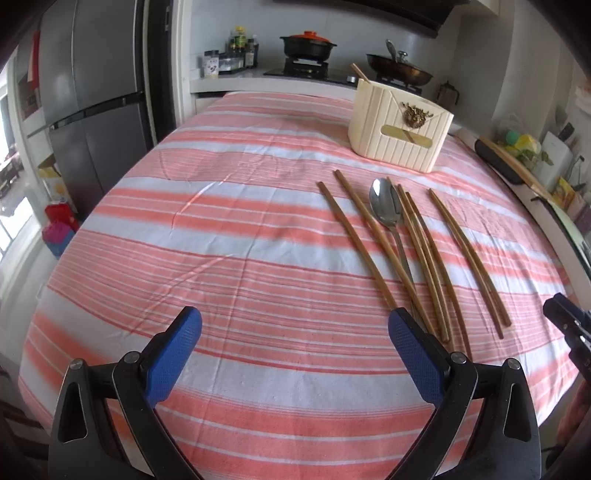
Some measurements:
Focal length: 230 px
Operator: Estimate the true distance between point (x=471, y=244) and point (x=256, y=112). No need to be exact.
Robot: 0.50 metres
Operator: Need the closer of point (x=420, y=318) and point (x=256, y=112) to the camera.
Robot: point (x=420, y=318)
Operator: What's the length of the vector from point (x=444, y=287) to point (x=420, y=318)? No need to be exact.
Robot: 0.05 metres
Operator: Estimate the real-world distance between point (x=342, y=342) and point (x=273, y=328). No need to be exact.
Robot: 0.05 metres
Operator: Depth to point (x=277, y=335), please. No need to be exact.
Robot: 0.14 metres
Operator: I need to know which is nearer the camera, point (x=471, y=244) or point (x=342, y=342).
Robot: point (x=342, y=342)
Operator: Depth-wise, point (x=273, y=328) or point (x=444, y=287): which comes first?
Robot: point (x=273, y=328)
